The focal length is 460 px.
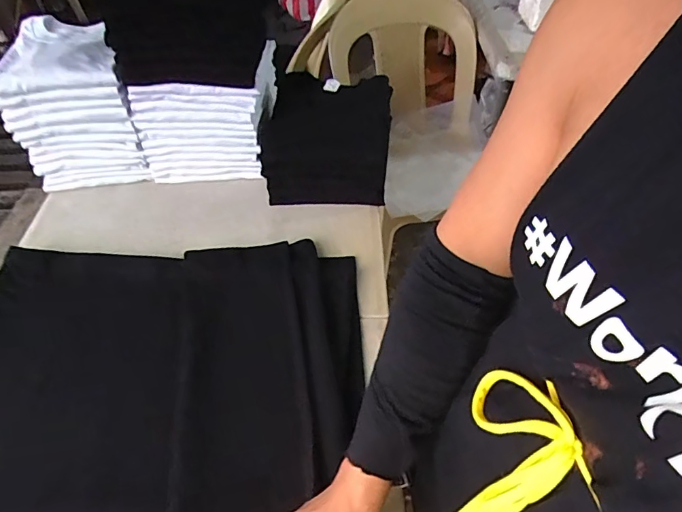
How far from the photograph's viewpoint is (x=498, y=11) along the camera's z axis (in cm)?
139.1

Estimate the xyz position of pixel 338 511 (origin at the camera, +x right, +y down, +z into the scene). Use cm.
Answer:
(-0.1, 21.0, 37.8)

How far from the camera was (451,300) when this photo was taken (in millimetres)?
368

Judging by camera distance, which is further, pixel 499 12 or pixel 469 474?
pixel 499 12

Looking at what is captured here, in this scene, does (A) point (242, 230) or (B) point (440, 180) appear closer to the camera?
(A) point (242, 230)

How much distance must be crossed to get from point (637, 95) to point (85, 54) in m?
0.837

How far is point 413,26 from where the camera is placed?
1.407 meters

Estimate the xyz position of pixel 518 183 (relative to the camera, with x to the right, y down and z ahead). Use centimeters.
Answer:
(11.1, -4.5, 28.3)

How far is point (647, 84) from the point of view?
18.7 centimetres

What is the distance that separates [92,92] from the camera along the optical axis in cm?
76.8

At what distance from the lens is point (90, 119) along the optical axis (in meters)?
0.802

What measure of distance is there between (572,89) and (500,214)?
0.313ft

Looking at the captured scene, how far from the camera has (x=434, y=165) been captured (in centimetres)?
139.9

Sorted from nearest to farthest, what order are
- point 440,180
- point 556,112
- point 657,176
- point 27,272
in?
point 657,176, point 556,112, point 27,272, point 440,180

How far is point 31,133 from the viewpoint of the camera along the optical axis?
0.806 metres

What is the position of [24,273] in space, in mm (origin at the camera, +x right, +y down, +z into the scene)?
(-479, 27, 729)

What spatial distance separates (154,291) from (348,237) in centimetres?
31.0

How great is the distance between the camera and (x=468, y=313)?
1.206 feet

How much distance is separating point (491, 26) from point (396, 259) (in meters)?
0.840

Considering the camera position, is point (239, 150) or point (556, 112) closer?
point (556, 112)

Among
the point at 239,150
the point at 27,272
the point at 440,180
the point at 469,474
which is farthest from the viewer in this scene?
the point at 440,180

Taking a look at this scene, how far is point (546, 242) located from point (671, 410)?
0.307 ft

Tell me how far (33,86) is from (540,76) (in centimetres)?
79.0
